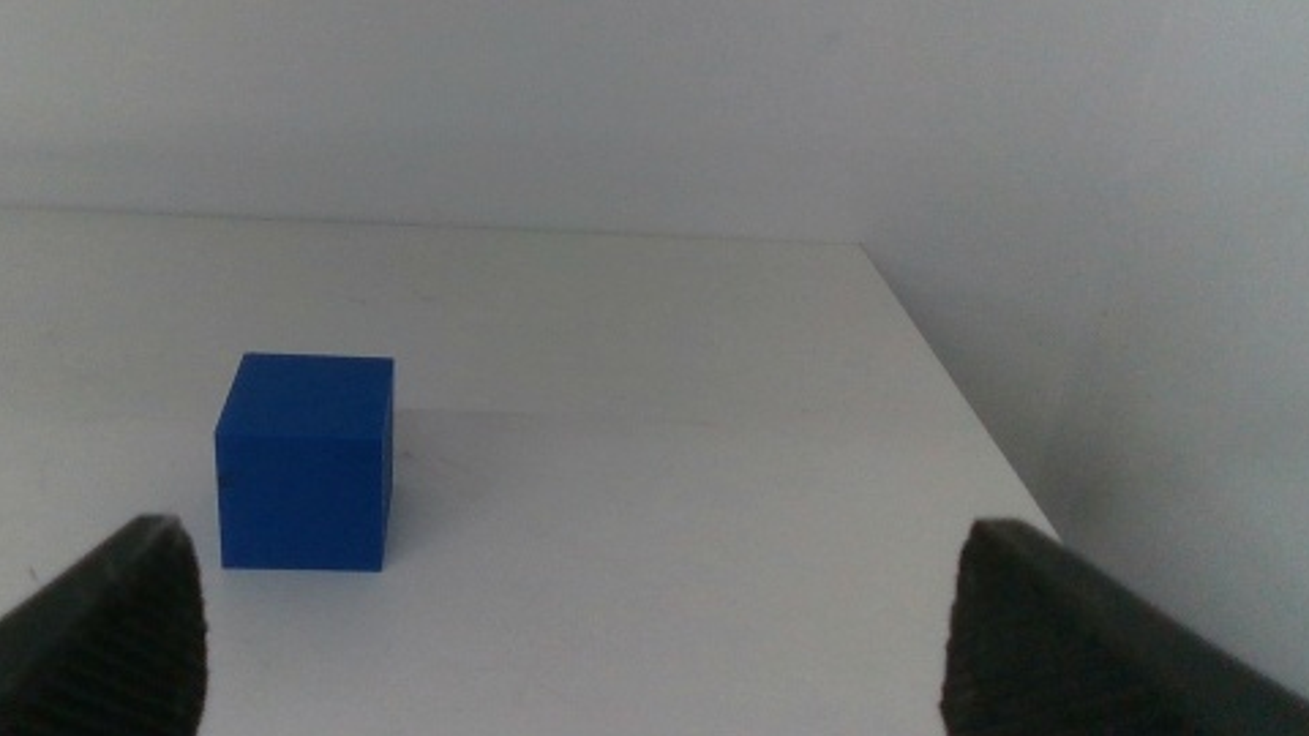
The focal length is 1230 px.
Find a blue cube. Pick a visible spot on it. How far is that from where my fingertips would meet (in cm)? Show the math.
Where the fingertips would meet: at (575, 608), depth ≈ 11.9 cm
Blue cube: at (306, 464), depth ≈ 37.4 cm
Forward = object depth - fingertip depth = 37.4 - 11.9 = 25.5 cm
Right of the fingertips ≈ -6.6 cm
Down from the fingertips ≈ 2.5 cm
Total distance = sqrt(forward^2 + right^2 + down^2) = sqrt(25.5^2 + (-6.6)^2 + 2.5^2) = 26.5 cm
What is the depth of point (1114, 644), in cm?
9.0
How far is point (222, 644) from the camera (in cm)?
35.9
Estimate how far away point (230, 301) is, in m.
0.57
